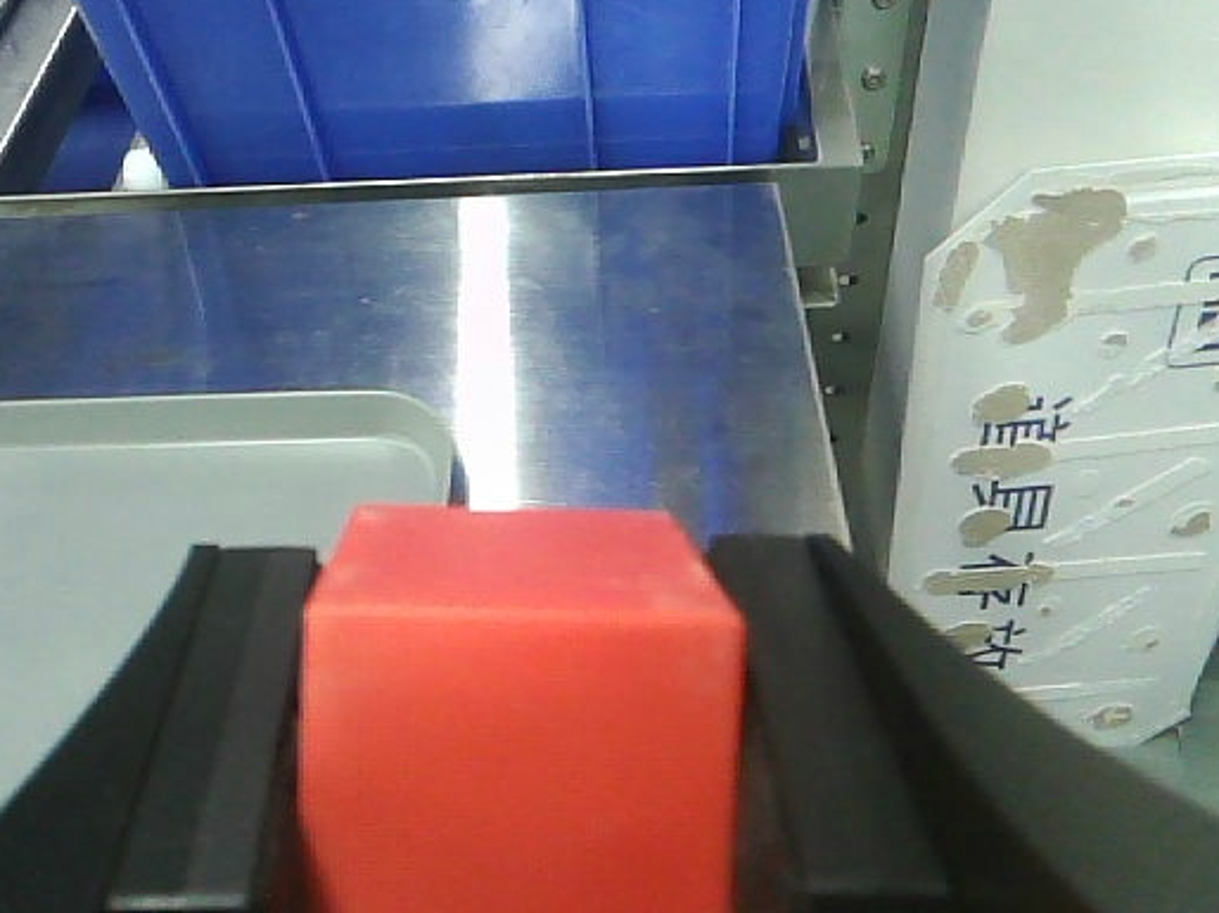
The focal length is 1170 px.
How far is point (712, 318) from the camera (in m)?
0.458
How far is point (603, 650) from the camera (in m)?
0.089
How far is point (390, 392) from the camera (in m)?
0.426
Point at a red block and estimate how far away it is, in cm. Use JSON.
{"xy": [515, 700], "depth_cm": 8.9}
